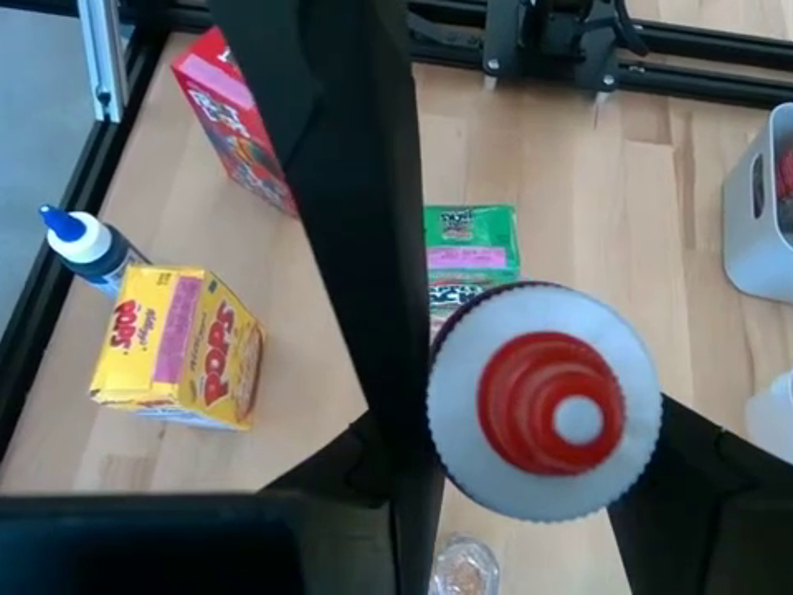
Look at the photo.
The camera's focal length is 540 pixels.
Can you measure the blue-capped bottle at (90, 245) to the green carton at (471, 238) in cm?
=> 22.2 cm.
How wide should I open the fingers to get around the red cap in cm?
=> 1.5 cm.
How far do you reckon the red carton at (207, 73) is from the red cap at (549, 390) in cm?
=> 34.9 cm.
